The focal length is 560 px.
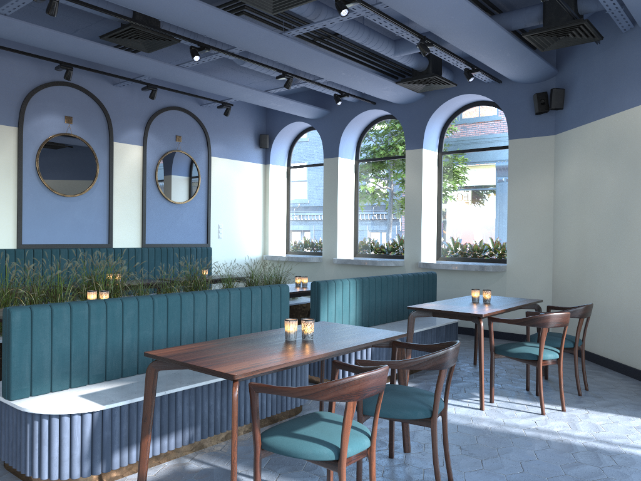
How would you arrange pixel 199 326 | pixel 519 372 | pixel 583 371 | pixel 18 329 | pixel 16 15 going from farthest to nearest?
pixel 16 15 → pixel 519 372 → pixel 583 371 → pixel 199 326 → pixel 18 329

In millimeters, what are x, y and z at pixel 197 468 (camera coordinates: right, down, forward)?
(-716, 1324, 3231)

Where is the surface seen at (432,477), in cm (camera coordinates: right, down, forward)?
(63, 134, 315)

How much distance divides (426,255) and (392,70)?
2.80 metres

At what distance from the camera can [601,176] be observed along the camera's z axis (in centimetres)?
606

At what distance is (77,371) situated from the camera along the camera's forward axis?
3257 millimetres

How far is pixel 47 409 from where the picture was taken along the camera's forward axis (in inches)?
113

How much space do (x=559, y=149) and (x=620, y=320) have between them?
7.62ft

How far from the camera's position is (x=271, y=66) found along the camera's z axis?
22.9ft

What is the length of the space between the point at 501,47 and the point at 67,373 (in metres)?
5.20

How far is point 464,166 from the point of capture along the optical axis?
27.5ft

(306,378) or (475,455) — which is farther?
(306,378)

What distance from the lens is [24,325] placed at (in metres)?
3.02

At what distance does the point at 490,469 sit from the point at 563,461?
50cm

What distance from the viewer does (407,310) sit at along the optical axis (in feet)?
20.2

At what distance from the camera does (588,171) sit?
6.29 metres

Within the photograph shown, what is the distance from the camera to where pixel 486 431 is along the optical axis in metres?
3.90

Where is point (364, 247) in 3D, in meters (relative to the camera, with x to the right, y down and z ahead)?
(0.75, 0.11, 9.55)

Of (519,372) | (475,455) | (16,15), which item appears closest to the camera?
(475,455)

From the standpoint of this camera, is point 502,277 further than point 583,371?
Yes

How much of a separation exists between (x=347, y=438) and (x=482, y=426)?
204cm

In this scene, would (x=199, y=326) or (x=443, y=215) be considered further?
(x=443, y=215)

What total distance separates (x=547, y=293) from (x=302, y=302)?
125 inches
